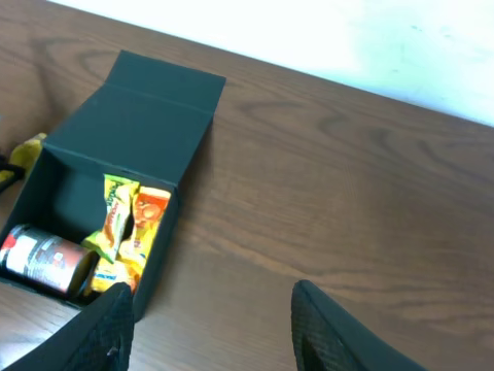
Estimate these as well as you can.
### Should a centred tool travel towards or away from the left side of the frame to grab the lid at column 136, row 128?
towards

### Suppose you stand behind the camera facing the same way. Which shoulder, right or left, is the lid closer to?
left

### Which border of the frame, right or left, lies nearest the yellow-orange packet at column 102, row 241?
left

